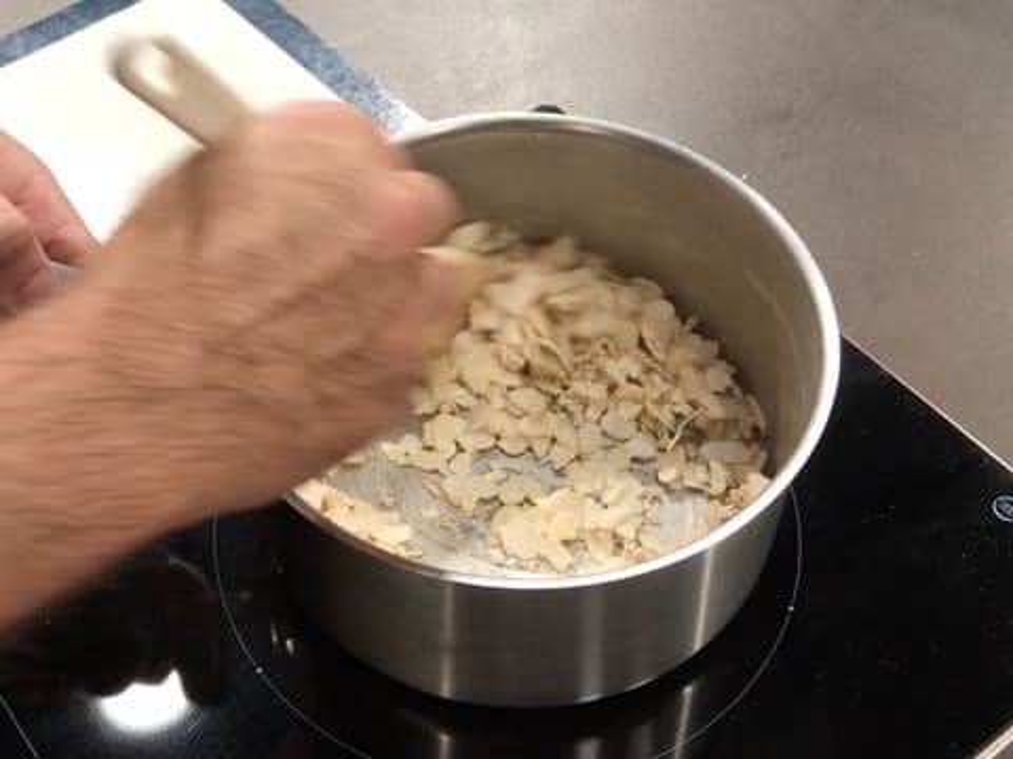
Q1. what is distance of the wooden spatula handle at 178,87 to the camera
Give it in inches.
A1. Around 26.4 in.

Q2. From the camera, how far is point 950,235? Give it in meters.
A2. Estimated at 0.915 m.

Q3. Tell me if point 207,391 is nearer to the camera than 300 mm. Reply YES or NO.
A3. NO

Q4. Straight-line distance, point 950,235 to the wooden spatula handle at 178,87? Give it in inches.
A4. roughly 15.3 in

